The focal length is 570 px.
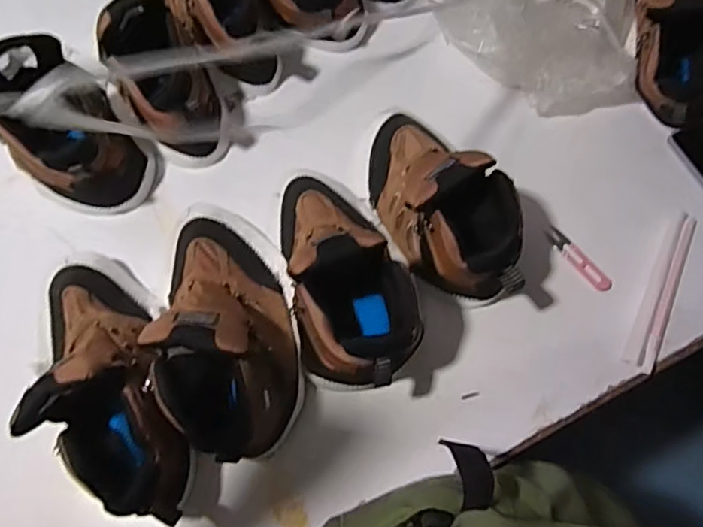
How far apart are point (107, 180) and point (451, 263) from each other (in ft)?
1.36

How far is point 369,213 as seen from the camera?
2.386 feet

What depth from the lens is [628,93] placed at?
2.572 feet

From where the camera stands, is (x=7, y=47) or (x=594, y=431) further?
(x=594, y=431)

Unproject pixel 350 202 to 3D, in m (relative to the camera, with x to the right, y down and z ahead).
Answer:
(0.000, -0.079, 0.731)

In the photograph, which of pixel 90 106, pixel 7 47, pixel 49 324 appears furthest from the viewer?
pixel 49 324

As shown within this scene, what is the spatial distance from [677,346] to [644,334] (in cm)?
4.5

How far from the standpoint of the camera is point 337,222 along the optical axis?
25.91 inches

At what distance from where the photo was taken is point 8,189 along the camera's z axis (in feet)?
2.46

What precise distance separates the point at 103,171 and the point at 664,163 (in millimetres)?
714

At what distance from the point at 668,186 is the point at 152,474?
695 millimetres

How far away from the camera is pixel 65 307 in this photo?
64.4 centimetres

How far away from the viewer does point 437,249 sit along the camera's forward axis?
60.7 cm

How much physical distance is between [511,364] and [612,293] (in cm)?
15.5

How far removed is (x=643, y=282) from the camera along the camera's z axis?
681mm

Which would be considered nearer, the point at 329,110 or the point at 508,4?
the point at 508,4

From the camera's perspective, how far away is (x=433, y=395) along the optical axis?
0.65 metres

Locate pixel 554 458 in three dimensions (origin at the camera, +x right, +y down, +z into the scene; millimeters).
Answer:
(459, 438, 1281)

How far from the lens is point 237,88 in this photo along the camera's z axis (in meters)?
0.80

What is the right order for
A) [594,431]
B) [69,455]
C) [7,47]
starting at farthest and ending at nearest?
[594,431], [7,47], [69,455]

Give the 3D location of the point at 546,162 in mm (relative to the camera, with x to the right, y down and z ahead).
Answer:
(264, -136, 751)

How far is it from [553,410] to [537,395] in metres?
0.02

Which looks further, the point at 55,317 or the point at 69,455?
the point at 55,317
